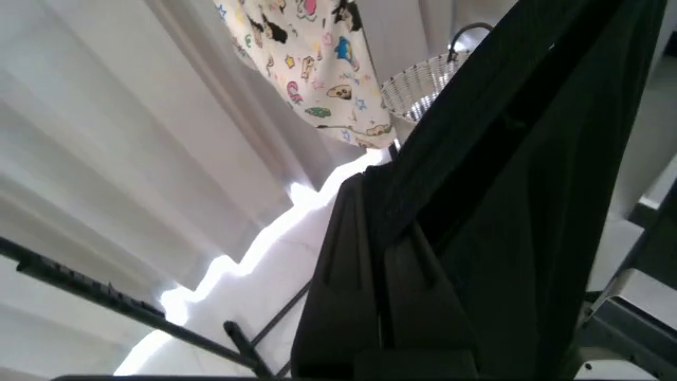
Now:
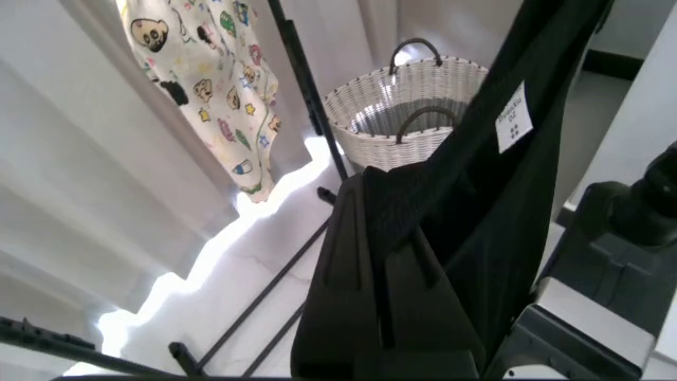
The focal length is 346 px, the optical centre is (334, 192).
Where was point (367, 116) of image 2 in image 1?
[422, 106]
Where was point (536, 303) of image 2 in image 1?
[617, 295]
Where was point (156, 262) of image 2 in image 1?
[213, 246]
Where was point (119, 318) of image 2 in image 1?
[179, 294]
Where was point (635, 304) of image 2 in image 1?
out of view
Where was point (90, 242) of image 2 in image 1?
[157, 222]
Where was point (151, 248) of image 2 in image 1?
[210, 231]
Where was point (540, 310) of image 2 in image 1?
[621, 303]
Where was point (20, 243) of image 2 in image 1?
[101, 220]
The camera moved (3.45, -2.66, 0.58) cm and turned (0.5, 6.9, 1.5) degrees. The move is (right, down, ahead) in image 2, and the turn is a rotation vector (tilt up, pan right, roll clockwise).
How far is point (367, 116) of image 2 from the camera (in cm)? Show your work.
In image 1: (422, 106)
Lens distortion: small
Without the rotation = (422, 106) rotated by (-0.5, -6.9, -1.5) degrees = (376, 109)
Disparity in x = 376 - 367 = 9 px, too small to triangulate
Depth by eye: about 108.5 cm
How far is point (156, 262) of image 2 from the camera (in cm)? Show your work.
In image 1: (213, 246)
Lens distortion: small
Without the rotation = (213, 246) rotated by (-0.5, -6.9, -1.5) degrees = (165, 256)
Disparity in x = 165 - 156 = 9 px, too small to triangulate
Depth by eye: about 119.2 cm
